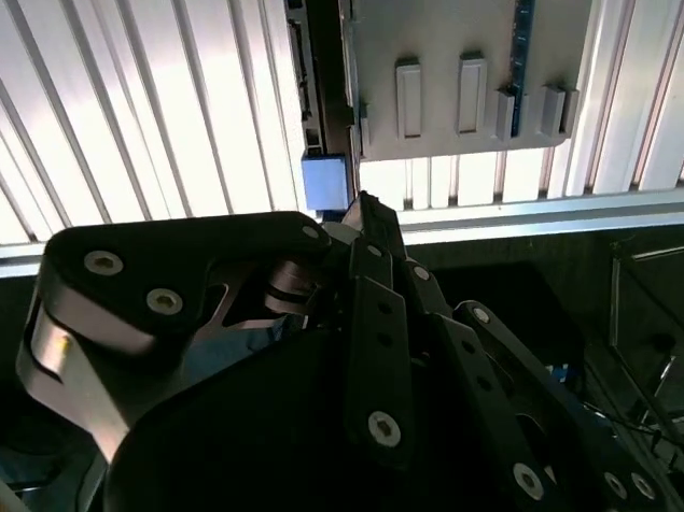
which farther the holder at (472, 96) vs the disk at (316, 94): The holder
sensor-to-surface at (99, 360) distance: 7.2 cm
the counter at (161, 104) camera depth: 33.6 cm
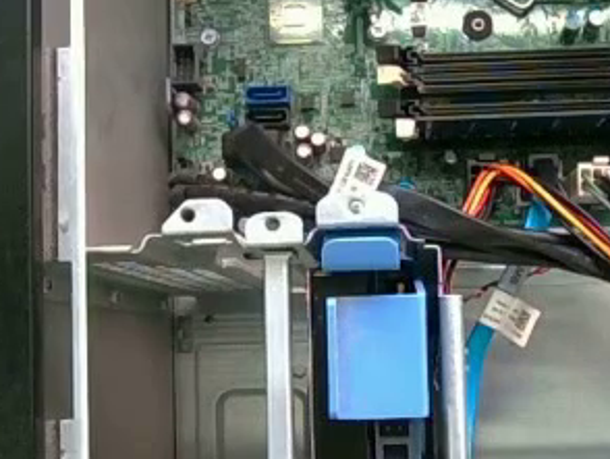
which farther the metal cage at (225, 420) vs the disk at (378, 343): The metal cage
sensor-to-surface at (584, 410) distance: 31.7 cm
the surface at (94, 291) camera depth: 24.3 cm
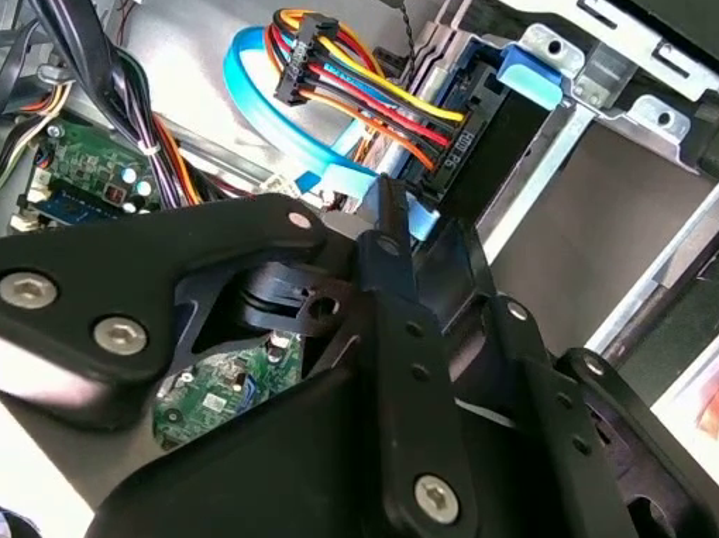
which farther the surface at (120, 472) vs the black power connector at (458, 148): The black power connector at (458, 148)
sensor-to-surface at (650, 351) distance: 15.7 cm
the surface at (399, 196) camera depth: 14.0 cm
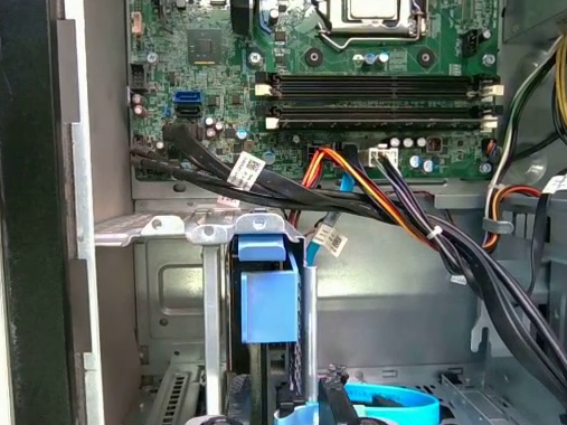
sensor-to-metal cage at (197, 230) distance: 15.6 cm
the disk at (270, 304) camera depth: 16.1 cm
